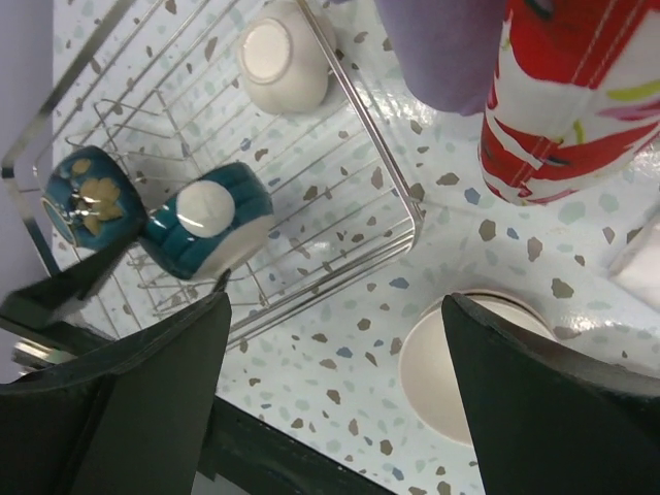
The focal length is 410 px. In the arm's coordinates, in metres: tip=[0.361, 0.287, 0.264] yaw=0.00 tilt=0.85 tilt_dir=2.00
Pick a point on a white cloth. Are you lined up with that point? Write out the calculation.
White cloth: at (635, 267)
Going straight down, the gripper lands at: (453, 241)
Gap right in the picture ≈ 0.134 m
Gap up in the picture ≈ -0.011 m
Picture right, in the arm's axes = (cos(yaw), sin(yaw)) = (cos(0.00), sin(0.00)) = (1.000, 0.000)
Picture up, in the arm's axes = (-sin(yaw), cos(yaw)) = (0.000, 1.000)
Move = gap right * picture right + gap up * picture up = 0.134 * (1.000, 0.000) + (-0.011) * (0.000, 1.000) = (0.134, -0.011) m
Goal = tip + move = (0.361, 0.287) + (0.134, -0.011) = (0.495, 0.276) m
Length of the move = sqrt(0.134^2 + (-0.011)^2) = 0.134 m
Lined up (within 0.02 m)? 0.134 >= 0.02, so no
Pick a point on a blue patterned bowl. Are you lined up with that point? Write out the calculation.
Blue patterned bowl: at (217, 222)
Going straight down, the gripper lands at: (453, 241)
Gap right in the picture ≈ -0.144 m
Gap up in the picture ≈ 0.022 m
Picture right, in the arm's axes = (cos(yaw), sin(yaw)) = (cos(0.00), sin(0.00)) = (1.000, 0.000)
Picture up, in the arm's axes = (-sin(yaw), cos(yaw)) = (0.000, 1.000)
Move = gap right * picture right + gap up * picture up = -0.144 * (1.000, 0.000) + 0.022 * (0.000, 1.000) = (-0.144, 0.022) m
Goal = tip + move = (0.361, 0.287) + (-0.144, 0.022) = (0.217, 0.309) m
Length of the move = sqrt((-0.144)^2 + 0.022^2) = 0.146 m
Lined up (within 0.02 m)? 0.146 >= 0.02, so no
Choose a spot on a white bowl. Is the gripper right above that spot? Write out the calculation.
White bowl: at (283, 64)
Going straight down, the gripper lands at: (453, 241)
Gap right in the picture ≈ -0.130 m
Gap up in the picture ≈ 0.151 m
Picture right, in the arm's axes = (cos(yaw), sin(yaw)) = (cos(0.00), sin(0.00)) = (1.000, 0.000)
Picture up, in the arm's axes = (-sin(yaw), cos(yaw)) = (0.000, 1.000)
Move = gap right * picture right + gap up * picture up = -0.130 * (1.000, 0.000) + 0.151 * (0.000, 1.000) = (-0.130, 0.151) m
Goal = tip + move = (0.361, 0.287) + (-0.130, 0.151) = (0.231, 0.438) m
Length of the move = sqrt((-0.130)^2 + 0.151^2) = 0.199 m
Lined up (within 0.02 m)? 0.199 >= 0.02, so no
